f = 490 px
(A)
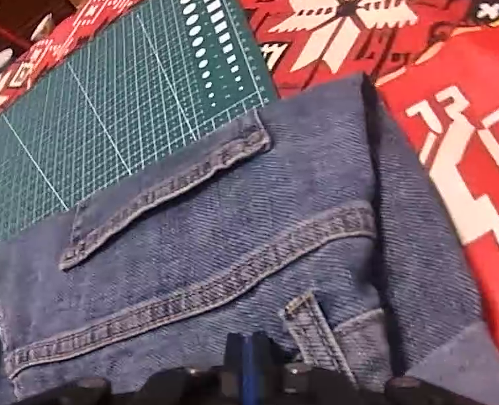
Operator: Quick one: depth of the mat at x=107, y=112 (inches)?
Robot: 13.5
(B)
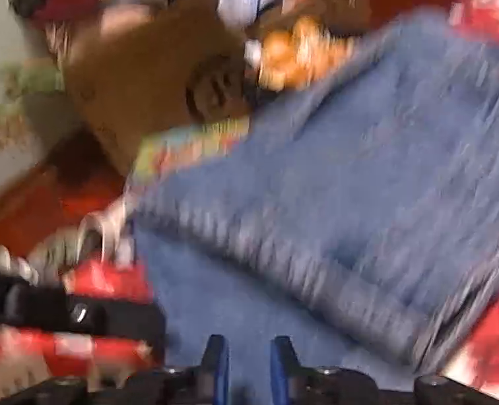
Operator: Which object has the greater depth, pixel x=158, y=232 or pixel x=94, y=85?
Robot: pixel x=94, y=85
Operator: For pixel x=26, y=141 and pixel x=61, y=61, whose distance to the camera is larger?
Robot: pixel x=26, y=141
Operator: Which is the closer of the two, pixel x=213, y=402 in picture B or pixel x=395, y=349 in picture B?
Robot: pixel x=213, y=402 in picture B
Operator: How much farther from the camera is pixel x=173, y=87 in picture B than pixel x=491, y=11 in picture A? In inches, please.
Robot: 37.8
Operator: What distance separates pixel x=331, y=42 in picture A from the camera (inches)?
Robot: 10.3
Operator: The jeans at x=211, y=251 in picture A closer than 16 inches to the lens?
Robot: Yes.
